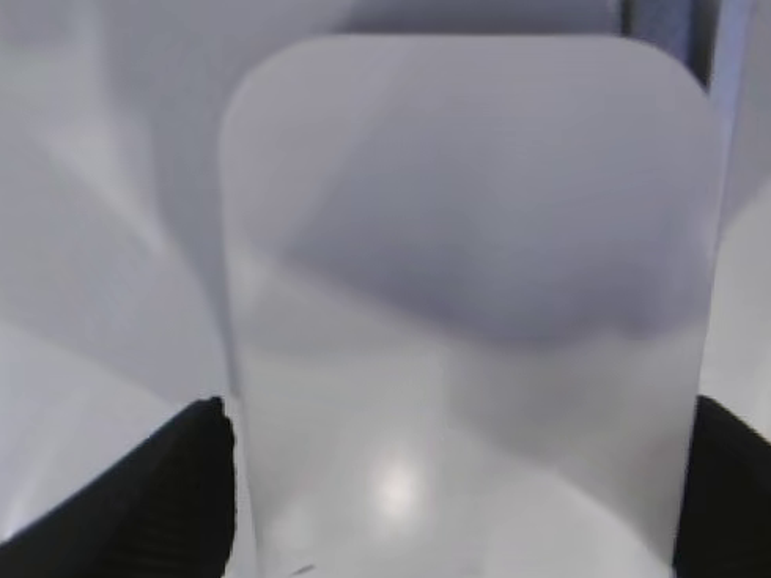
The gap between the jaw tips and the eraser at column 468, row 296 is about 0.033 m.
